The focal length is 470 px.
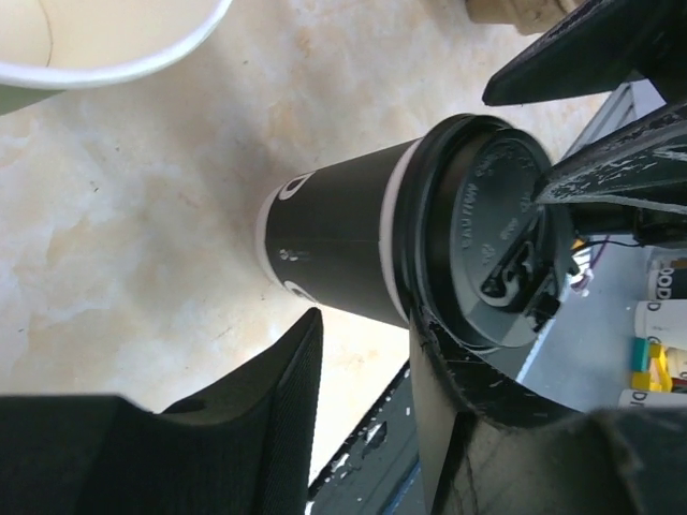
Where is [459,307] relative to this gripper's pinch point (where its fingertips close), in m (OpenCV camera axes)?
(0.029, -0.004, -0.004)

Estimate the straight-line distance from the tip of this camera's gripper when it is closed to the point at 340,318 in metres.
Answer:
0.128

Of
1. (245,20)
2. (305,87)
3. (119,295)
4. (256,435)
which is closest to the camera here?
(256,435)

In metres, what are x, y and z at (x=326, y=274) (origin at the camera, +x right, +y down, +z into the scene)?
(-0.006, 0.006, 0.182)

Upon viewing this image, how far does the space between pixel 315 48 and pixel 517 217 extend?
0.159 meters

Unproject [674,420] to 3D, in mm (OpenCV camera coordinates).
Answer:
(23, 11, 31)

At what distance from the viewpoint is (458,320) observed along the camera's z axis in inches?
5.79

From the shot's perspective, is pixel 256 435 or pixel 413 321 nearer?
pixel 256 435

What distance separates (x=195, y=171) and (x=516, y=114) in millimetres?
326

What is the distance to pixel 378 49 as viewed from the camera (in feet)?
0.958

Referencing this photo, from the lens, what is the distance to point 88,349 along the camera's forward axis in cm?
18.3

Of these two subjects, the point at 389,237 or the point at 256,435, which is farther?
the point at 389,237

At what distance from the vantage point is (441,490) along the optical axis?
0.080 metres

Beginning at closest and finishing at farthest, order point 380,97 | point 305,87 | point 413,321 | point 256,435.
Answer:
point 256,435 < point 413,321 < point 305,87 < point 380,97

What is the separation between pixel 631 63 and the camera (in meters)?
0.166

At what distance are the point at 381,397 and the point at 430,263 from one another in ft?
0.597

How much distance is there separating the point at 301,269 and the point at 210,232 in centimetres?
5.0

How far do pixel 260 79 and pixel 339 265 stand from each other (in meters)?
0.117

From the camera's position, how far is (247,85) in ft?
0.748

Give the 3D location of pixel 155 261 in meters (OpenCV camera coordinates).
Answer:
(-0.079, 0.002, 0.200)

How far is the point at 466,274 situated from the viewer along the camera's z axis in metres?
0.146

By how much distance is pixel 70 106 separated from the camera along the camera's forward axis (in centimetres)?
17.6

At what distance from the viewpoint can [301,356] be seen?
102 mm

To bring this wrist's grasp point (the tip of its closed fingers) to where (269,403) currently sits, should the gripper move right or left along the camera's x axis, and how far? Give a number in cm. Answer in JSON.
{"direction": "left", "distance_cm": 1.9}

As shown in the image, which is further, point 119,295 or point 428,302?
point 119,295

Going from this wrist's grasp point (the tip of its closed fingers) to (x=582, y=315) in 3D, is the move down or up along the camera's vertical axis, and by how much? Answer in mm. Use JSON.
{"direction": "down", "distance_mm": 52}

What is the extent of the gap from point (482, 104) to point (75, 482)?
0.401 meters
